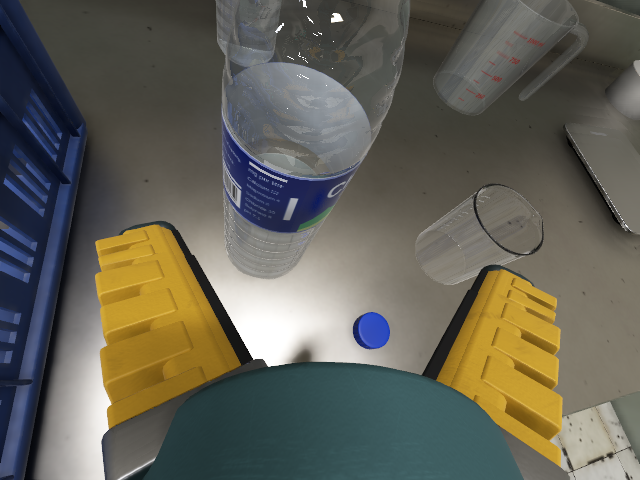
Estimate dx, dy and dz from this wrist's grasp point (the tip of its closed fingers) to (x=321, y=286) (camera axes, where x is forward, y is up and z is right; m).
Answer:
(0.163, -0.031, -0.002)

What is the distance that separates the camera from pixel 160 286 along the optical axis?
0.08 meters

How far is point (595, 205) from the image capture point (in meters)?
0.47

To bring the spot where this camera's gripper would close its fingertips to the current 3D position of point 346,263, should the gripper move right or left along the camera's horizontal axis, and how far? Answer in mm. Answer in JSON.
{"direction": "right", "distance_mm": 24}

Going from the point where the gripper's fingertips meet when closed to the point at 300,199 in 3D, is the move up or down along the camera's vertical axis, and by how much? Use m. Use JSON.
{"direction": "up", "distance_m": 0.033}

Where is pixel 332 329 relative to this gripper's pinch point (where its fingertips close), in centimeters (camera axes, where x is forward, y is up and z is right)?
(14.9, -6.8, 0.8)

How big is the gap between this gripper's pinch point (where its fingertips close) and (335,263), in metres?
0.18

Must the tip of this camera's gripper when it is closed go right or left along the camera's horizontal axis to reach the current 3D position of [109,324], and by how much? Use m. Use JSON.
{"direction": "left", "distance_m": 0.049}

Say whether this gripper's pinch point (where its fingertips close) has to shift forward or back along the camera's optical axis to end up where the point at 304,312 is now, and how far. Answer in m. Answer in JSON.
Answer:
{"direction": "forward", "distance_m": 0.148}

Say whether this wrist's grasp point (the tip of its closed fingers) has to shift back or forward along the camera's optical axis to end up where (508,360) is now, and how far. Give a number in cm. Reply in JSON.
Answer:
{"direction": "back", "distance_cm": 4.6}

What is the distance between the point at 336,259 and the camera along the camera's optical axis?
29.7 cm

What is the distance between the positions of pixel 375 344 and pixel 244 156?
20.2 cm

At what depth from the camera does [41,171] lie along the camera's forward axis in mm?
206

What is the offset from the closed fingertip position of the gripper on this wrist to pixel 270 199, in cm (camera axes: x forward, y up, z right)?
(2.4, 3.4, -2.7)

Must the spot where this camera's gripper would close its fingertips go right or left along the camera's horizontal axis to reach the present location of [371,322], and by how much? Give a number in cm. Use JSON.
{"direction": "right", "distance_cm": 4.3}

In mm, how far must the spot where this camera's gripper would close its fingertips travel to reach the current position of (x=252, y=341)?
156

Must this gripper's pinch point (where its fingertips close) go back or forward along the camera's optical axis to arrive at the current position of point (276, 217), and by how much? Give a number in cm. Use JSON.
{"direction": "forward", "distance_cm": 3.8}

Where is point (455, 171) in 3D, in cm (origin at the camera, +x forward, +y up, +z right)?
(40.5, 9.5, 18.8)
